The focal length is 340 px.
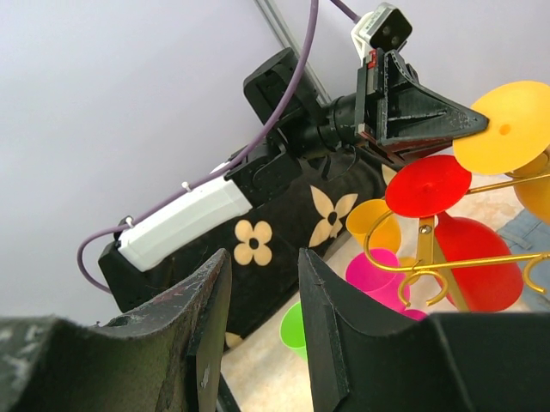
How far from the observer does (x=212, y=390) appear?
96 millimetres

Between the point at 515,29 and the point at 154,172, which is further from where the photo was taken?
the point at 154,172

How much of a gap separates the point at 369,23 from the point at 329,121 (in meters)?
0.105

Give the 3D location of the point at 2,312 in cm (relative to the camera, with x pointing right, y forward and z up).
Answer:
(-61.8, 75.5, -23.6)

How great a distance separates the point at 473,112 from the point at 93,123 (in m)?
0.752

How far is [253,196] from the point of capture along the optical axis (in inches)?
15.92

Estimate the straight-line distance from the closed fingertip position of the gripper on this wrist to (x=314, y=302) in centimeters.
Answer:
5.6

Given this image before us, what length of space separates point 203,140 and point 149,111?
14.4 centimetres

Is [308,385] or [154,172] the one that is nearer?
[308,385]

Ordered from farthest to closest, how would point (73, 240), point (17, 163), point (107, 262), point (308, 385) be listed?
point (73, 240), point (17, 163), point (308, 385), point (107, 262)

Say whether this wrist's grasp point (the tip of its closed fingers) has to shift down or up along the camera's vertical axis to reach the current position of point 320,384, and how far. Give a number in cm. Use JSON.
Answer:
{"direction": "down", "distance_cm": 2.7}

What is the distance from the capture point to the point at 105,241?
0.774 meters

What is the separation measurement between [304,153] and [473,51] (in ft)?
1.317

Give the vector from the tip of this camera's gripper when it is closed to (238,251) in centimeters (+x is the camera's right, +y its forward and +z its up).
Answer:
(-7.6, 59.3, -7.5)

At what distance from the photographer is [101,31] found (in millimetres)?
716

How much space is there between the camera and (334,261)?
0.799 metres

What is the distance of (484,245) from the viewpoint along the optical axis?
1.041ft

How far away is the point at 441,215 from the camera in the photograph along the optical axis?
1.104 ft

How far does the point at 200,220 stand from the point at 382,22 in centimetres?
29.5

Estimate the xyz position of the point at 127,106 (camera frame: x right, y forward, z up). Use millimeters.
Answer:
(-339, 771, 235)

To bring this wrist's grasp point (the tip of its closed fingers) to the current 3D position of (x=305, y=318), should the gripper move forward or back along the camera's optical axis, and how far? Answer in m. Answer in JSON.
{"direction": "back", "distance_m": 0.029}

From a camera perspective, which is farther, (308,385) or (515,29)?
(308,385)

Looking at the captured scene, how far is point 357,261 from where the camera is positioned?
0.533m

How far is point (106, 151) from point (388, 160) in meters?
0.672

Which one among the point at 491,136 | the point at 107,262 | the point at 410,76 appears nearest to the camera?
the point at 491,136

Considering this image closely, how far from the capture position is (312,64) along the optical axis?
0.921 meters

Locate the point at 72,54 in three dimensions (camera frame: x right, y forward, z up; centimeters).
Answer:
(-42.7, 70.2, 32.6)
